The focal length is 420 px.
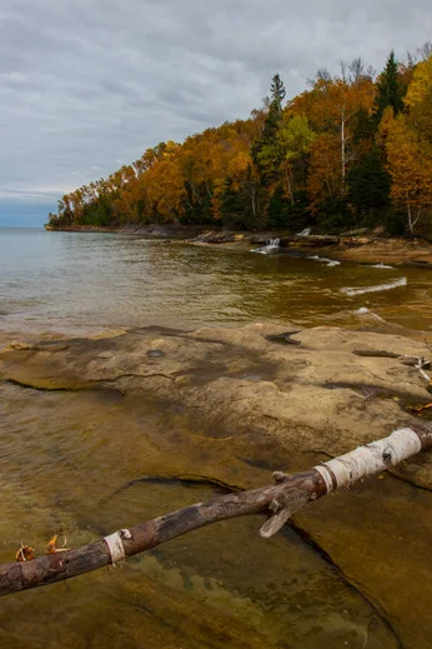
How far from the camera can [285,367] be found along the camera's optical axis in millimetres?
7025

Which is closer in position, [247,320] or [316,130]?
[247,320]

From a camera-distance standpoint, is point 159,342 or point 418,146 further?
point 418,146

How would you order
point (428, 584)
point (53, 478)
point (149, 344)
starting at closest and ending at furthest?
point (428, 584) < point (53, 478) < point (149, 344)

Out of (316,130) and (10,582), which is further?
(316,130)

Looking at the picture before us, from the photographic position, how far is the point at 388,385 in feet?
19.0

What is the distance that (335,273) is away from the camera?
26.4m

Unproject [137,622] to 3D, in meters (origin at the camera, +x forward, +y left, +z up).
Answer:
(2.87, 0.54, -2.07)

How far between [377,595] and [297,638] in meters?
0.68

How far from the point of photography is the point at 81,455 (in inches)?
209

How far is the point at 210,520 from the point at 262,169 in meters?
66.2

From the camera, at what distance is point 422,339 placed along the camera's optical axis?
406 inches

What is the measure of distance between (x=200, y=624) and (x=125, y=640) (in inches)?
19.8

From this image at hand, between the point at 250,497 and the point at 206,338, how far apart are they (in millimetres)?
6454

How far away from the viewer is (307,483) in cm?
325

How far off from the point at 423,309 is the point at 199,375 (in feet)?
37.7

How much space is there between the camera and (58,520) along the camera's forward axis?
13.2ft

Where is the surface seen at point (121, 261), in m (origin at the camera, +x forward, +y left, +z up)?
(38.11, 8.43, 5.56)

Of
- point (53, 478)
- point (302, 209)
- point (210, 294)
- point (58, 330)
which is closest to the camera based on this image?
point (53, 478)

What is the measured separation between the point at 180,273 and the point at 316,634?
27207 millimetres

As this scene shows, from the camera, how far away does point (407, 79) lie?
6537 cm

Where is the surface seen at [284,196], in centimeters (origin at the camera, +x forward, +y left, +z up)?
(5441, -871, 1625)

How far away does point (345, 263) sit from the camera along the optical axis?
104ft
